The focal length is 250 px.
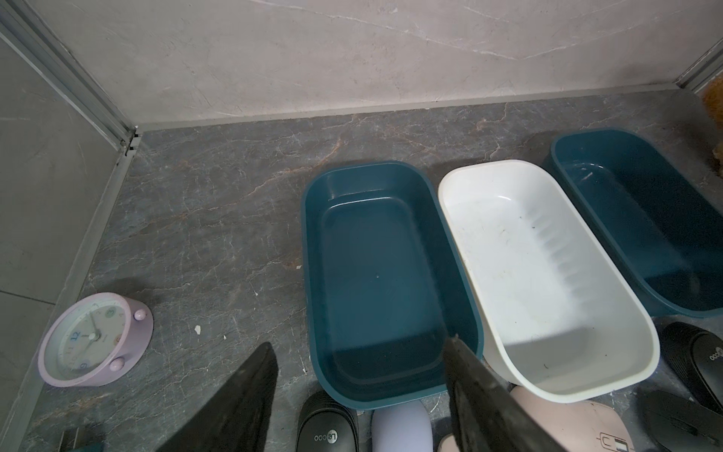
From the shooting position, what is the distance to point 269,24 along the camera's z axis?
0.379 meters

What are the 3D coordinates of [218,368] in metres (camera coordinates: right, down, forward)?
(-0.157, 0.158, 0.279)

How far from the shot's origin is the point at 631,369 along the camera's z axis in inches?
9.23

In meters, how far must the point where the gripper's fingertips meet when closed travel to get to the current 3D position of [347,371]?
0.208

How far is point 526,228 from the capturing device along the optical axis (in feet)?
1.186

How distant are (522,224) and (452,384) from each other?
347mm

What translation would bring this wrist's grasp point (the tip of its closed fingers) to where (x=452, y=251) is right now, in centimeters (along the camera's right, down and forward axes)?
(9.9, -1.4, 18.0)

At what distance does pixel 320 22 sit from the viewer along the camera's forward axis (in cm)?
38.7

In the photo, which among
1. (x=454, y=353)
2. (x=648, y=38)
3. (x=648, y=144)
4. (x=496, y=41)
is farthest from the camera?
(x=648, y=38)

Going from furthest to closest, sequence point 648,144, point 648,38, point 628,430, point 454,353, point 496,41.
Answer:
point 648,38 → point 496,41 → point 648,144 → point 628,430 → point 454,353

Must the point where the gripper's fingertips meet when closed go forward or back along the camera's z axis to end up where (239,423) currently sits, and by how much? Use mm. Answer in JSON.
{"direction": "back", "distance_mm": 24}

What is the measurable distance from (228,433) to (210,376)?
26.9 cm

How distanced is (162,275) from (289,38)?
369mm

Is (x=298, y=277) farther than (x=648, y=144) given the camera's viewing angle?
No

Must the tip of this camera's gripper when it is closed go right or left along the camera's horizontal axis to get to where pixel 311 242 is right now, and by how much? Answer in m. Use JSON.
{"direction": "left", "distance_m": 0.058}

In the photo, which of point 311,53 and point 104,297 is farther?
point 311,53

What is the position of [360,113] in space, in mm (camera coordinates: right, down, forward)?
(-1, -179, 477)

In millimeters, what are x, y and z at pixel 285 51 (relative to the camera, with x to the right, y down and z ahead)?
(-121, -249, 410)

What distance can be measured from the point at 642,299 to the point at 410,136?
353 mm

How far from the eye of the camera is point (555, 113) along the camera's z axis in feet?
1.609

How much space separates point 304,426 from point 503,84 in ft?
2.039

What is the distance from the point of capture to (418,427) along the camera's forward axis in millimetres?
237

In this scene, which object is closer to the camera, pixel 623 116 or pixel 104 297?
pixel 104 297

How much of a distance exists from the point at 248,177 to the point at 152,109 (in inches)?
9.14

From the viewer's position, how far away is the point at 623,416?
10.44 inches

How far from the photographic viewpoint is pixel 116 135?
0.443 m

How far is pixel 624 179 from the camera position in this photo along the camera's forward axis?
392mm
